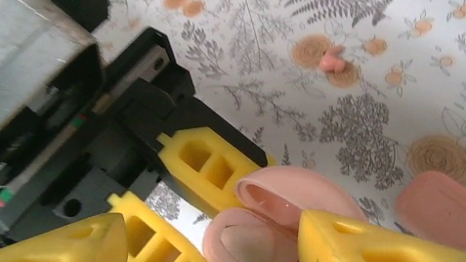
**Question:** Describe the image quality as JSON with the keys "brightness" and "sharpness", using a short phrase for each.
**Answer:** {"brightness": "well lit", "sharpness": "slightly soft"}

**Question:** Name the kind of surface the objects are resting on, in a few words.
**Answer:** A white cloth with a floral print

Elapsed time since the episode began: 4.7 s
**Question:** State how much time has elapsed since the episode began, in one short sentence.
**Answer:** 4.7 s have elapsed since the episode began.

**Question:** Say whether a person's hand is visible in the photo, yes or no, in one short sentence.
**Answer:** No, there is no person's hand visible in the photo.

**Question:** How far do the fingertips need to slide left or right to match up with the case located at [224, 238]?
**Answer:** Close to 0.4 cm right.

